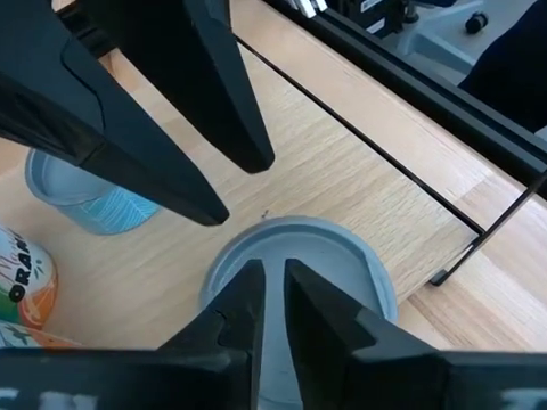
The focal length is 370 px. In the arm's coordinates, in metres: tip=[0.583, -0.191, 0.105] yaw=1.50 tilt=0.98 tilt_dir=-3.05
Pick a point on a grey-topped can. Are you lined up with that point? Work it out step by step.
Grey-topped can: pixel (98, 204)
Spot straight below the gripper: (302, 353)
Offset right in the picture ≈ -0.079 m
Offset up in the picture ≈ 0.050 m
Picture right, in the arm's axes = (cos(yaw), sin(yaw)) = (cos(1.50), sin(1.50)) = (0.071, 0.997)
Picture up, in the arm's axes = (-sin(yaw), cos(yaw)) = (-0.997, 0.071)
Move = offset right · picture right + offset up · picture up = -0.079 · (0.071, 0.997) + 0.050 · (-0.997, 0.071) = (-0.055, -0.075) m
New position = tip + move = (0.583, -0.191) + (-0.055, -0.075) = (0.528, -0.266) m
Distance to move = √((-0.055)² + (-0.075)²) = 0.093 m
Lined up (within 0.02 m)? 0.093 ≥ 0.02, so no
